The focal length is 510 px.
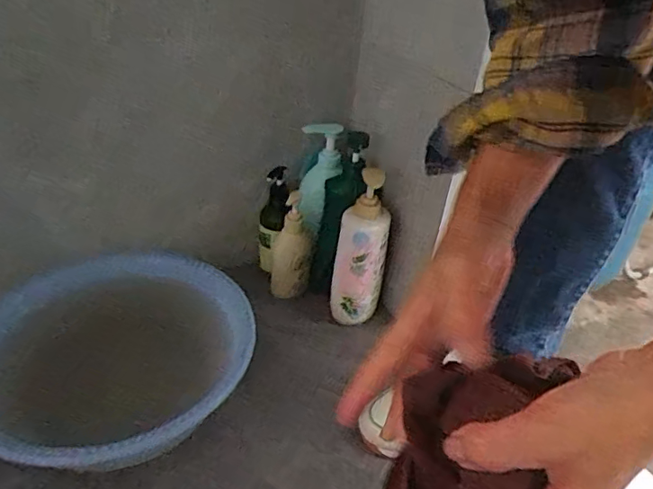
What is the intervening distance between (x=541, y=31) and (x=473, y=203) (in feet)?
0.38

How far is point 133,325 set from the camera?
70.8 cm

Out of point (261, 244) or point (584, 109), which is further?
point (261, 244)

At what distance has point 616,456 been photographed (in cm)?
23.6

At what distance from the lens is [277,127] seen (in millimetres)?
800

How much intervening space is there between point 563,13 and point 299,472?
20.93 inches

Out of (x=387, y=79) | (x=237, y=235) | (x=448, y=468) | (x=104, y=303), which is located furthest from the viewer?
(x=237, y=235)

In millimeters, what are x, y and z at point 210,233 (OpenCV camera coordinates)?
(-179, -17, 784)

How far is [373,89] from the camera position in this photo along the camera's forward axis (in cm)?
74.3

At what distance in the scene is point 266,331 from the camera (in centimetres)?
77.3

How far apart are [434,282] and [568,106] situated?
0.14 m

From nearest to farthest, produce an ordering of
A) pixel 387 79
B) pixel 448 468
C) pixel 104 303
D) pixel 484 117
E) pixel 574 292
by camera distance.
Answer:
pixel 448 468 < pixel 484 117 < pixel 574 292 < pixel 104 303 < pixel 387 79

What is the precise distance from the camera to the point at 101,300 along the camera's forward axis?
25.29 inches

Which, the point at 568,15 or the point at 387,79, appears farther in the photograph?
the point at 387,79

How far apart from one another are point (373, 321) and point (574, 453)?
593 mm

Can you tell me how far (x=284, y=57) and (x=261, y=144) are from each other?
0.437 ft

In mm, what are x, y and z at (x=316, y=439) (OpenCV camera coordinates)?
(-13, 244, 635)

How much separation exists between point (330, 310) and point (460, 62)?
0.41 metres

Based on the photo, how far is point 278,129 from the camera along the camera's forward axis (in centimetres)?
80.2

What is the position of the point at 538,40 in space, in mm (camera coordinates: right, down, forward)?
(135, -131, 323)

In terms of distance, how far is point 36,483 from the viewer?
0.56 metres

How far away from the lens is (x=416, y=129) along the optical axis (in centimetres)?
71.0

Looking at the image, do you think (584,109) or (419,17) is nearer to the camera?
(584,109)
